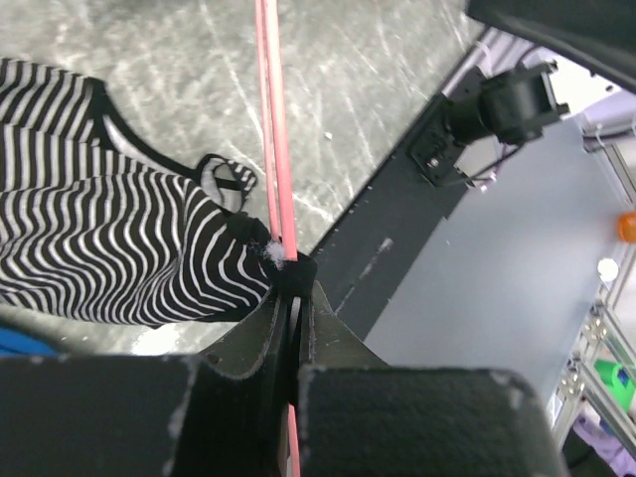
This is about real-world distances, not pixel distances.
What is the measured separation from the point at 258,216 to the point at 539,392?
1.855ft

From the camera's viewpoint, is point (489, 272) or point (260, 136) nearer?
point (260, 136)

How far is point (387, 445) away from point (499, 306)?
638 millimetres

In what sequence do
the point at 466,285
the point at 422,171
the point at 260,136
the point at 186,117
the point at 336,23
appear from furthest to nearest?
the point at 466,285 → the point at 422,171 → the point at 336,23 → the point at 260,136 → the point at 186,117

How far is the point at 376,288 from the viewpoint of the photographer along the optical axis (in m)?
0.483

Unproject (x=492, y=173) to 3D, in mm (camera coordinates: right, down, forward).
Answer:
(268, -103, 591)

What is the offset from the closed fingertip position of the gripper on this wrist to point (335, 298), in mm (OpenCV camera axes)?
(28, 50, 306)

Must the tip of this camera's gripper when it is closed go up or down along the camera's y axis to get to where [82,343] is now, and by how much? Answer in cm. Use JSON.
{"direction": "down", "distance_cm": 7.2}

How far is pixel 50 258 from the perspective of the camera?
30.7cm

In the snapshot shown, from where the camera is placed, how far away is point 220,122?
15.75 inches

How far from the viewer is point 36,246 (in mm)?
304

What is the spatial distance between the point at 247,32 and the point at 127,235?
253 mm

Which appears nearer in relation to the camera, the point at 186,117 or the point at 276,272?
the point at 276,272

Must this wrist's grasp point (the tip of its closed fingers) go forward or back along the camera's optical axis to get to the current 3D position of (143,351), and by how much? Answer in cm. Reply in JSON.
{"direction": "forward", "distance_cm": 21.0}

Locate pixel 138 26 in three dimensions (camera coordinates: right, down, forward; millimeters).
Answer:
(-169, -204, 365)

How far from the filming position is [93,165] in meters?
0.338

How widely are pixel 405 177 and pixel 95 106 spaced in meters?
0.358

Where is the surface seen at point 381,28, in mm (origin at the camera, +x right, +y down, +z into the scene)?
(84, -278, 504)

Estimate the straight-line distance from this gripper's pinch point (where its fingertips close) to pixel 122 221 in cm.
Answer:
24.1

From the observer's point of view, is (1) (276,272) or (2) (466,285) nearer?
(1) (276,272)

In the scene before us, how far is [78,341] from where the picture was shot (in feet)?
1.098

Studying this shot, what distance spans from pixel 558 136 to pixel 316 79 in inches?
19.32

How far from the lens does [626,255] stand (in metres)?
0.793

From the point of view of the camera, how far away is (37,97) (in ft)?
1.024

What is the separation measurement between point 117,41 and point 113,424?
16.43 inches

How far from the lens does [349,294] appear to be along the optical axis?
0.464m

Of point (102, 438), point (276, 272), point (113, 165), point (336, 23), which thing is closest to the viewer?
point (102, 438)
